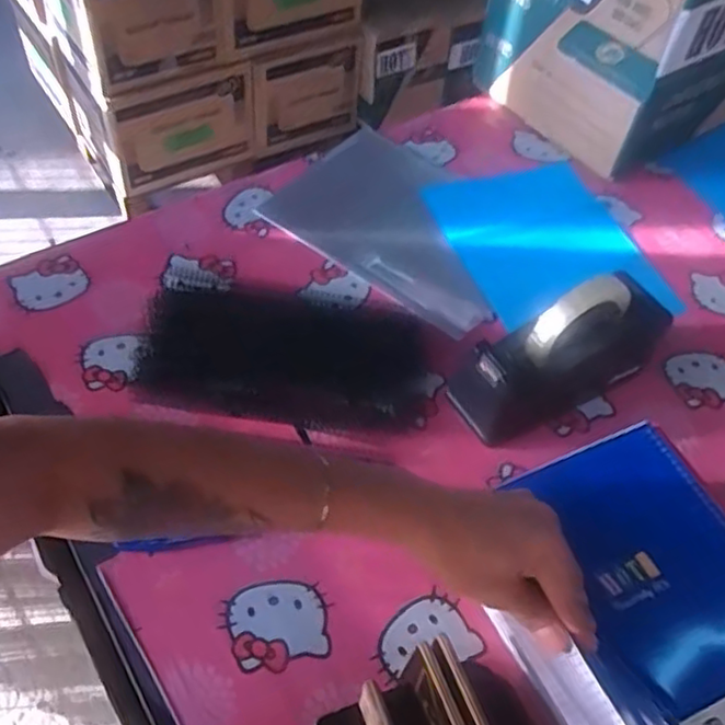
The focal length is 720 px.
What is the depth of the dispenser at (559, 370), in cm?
70.0
